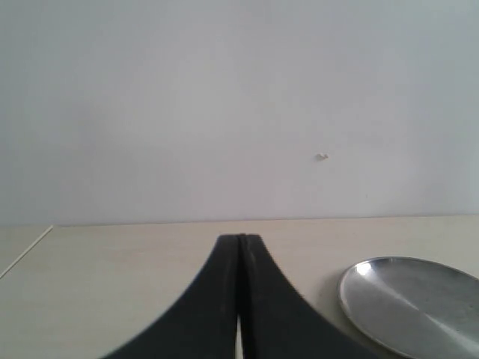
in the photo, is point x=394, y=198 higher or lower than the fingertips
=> higher
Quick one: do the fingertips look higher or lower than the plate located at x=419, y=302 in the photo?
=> higher
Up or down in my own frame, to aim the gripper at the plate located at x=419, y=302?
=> down
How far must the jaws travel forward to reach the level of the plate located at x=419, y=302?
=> about 26.7 centimeters
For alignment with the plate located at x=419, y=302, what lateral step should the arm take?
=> 22.1 centimeters right
